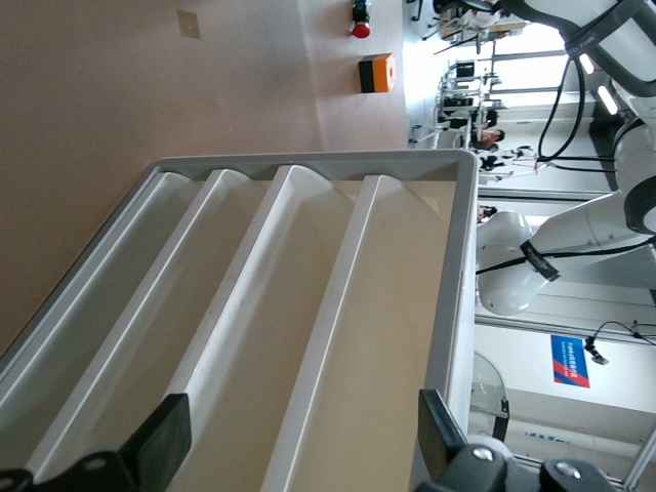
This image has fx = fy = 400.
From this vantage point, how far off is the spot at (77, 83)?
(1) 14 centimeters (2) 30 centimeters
(2)
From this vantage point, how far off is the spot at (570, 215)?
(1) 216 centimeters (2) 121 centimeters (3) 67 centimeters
(3)
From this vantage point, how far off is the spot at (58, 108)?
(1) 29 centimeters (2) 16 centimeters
(1)
